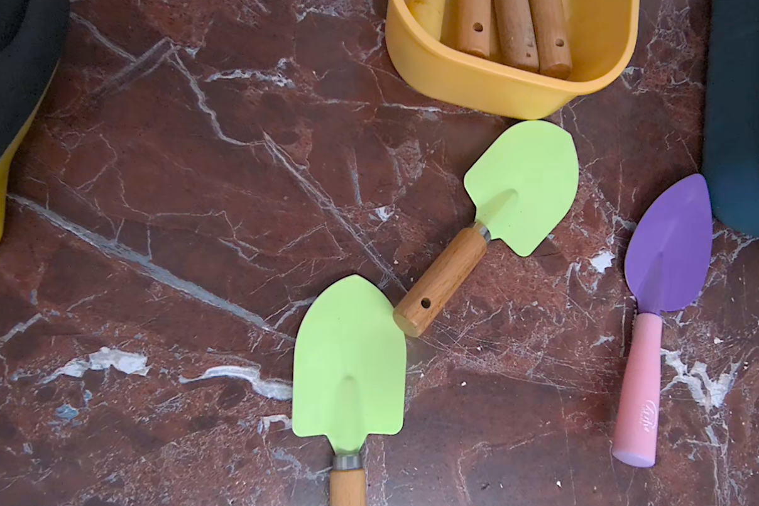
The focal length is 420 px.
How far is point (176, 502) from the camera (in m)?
0.250
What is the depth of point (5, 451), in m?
0.235
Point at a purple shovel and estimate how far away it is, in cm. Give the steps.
Position in the image: (668, 255)
Opposite edges: (613, 455), (691, 175)
Size in pixels = √((691 − 613)² + (455 − 175)²) = 291 px
Physical size ≈ 21.1 cm
Distance = focal length × physical size / size in pixels = 420 × 21.1 / 291 = 30.5 cm
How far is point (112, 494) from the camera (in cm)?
24.4
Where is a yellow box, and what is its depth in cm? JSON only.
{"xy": [463, 80], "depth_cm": 26.3}
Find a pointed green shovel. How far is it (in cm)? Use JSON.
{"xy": [350, 352], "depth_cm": 27.6}
